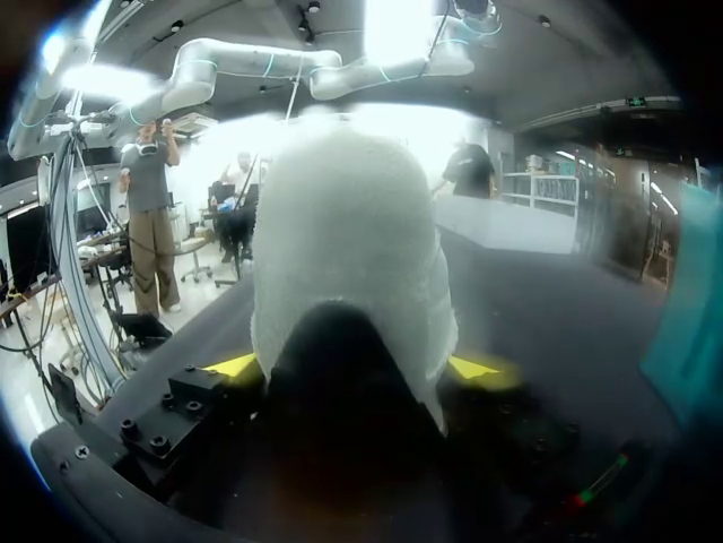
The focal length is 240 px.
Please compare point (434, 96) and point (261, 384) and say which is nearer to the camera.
point (261, 384)

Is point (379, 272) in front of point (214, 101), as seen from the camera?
yes

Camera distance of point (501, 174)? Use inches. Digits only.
158.8

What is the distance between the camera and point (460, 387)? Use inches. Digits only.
2.8

